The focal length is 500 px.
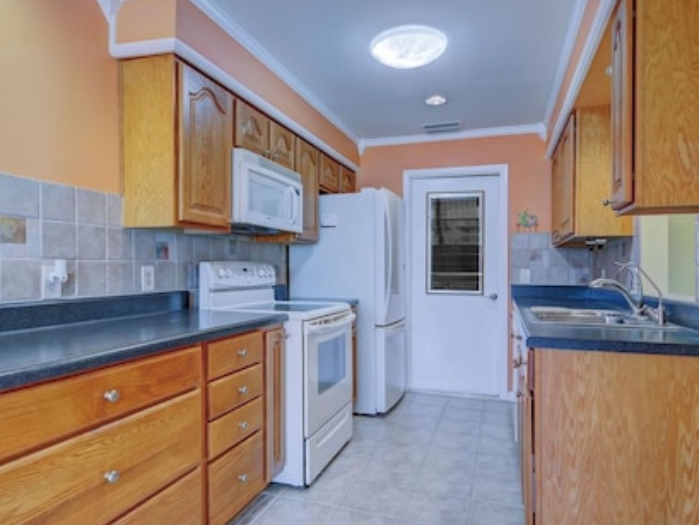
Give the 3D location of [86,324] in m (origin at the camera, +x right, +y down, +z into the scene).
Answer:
(-1.02, 0.24, 1.84)

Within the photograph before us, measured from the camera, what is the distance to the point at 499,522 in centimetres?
210

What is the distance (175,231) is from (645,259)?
2355mm

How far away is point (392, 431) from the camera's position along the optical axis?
10.6 ft

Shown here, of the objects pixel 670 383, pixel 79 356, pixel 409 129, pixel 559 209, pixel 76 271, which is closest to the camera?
pixel 79 356

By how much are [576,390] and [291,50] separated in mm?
2172

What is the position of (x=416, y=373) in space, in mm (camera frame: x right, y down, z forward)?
(575, 991, 4410)

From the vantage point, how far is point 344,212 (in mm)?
3622

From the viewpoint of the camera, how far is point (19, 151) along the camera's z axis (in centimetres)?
167

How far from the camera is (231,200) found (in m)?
2.45

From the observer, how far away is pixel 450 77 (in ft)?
10.3

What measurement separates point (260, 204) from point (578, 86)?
165 cm

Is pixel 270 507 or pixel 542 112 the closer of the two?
pixel 270 507

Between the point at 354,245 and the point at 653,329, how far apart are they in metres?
2.05

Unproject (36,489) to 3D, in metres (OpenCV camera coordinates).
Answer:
(-0.70, 0.51, 1.03)

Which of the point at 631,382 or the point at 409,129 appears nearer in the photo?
the point at 631,382

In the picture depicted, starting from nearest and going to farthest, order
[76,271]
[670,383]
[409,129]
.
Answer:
[670,383] < [76,271] < [409,129]

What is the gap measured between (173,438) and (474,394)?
321cm

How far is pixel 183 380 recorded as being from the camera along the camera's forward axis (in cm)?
159

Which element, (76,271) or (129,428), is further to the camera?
(76,271)

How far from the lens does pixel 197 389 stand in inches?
65.6

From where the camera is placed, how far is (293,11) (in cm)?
234

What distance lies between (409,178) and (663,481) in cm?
327
